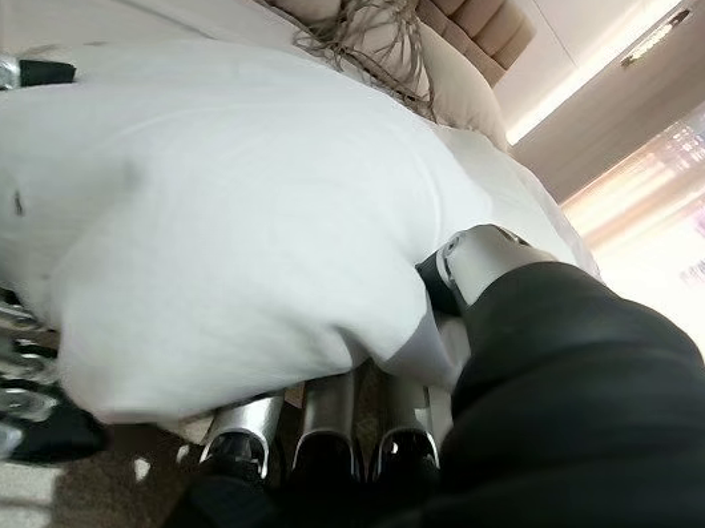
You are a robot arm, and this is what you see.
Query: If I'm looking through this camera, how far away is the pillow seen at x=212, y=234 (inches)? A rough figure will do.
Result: 4 inches.
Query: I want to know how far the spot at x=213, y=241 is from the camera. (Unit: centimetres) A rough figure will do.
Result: 9 centimetres.
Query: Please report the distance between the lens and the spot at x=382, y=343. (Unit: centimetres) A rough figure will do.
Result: 11 centimetres.
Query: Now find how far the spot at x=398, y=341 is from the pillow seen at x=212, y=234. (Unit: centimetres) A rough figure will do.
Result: 5 centimetres.
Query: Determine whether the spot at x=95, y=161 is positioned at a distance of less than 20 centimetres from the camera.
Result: Yes.
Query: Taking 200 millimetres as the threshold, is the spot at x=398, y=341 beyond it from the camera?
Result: No.
